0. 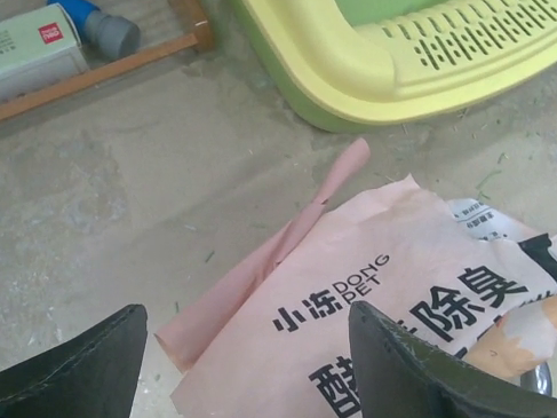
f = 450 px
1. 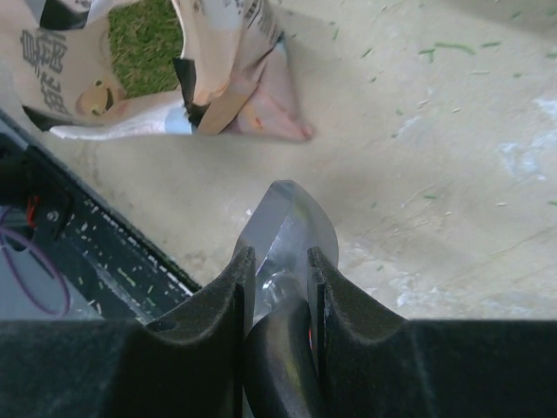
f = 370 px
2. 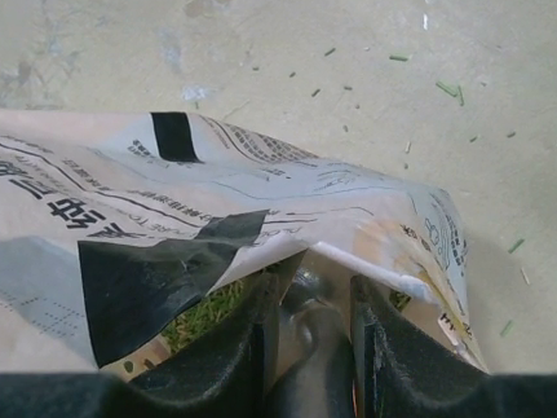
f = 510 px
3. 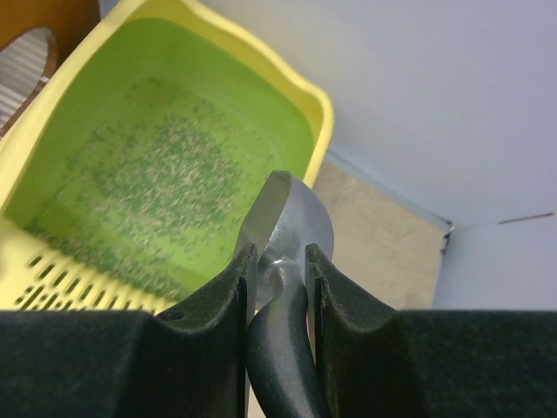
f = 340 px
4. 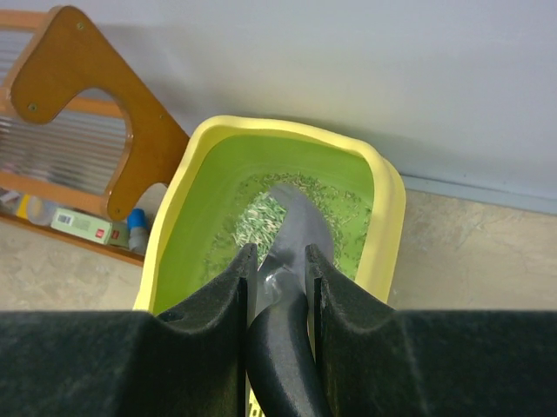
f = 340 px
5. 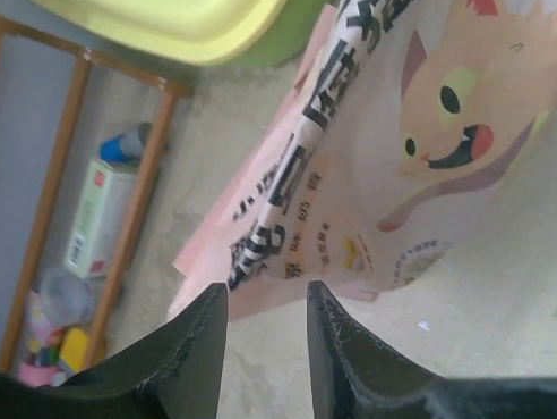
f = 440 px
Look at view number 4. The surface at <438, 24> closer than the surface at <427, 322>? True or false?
false

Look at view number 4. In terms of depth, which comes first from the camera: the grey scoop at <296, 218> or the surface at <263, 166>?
the grey scoop at <296, 218>

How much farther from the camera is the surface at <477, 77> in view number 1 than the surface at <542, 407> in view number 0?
0.204 m

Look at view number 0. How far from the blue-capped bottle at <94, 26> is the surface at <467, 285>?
0.311 m

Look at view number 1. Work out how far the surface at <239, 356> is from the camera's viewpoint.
0.092 m

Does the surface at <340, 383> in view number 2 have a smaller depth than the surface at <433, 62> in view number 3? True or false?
true

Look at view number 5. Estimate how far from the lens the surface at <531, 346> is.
0.254 m

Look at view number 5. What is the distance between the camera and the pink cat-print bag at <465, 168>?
0.197 m

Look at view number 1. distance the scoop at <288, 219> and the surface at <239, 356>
0.082 m

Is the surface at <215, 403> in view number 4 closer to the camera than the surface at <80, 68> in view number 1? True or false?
true

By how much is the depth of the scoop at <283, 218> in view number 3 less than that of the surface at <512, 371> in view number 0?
0.098 m

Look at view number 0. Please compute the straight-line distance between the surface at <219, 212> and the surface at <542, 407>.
0.297 m

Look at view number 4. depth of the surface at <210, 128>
0.388 m

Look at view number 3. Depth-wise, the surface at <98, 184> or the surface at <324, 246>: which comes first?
the surface at <324, 246>

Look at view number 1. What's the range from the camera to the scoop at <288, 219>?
0.166 m

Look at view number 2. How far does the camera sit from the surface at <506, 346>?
0.260 m

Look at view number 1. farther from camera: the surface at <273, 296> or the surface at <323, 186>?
the surface at <323, 186>

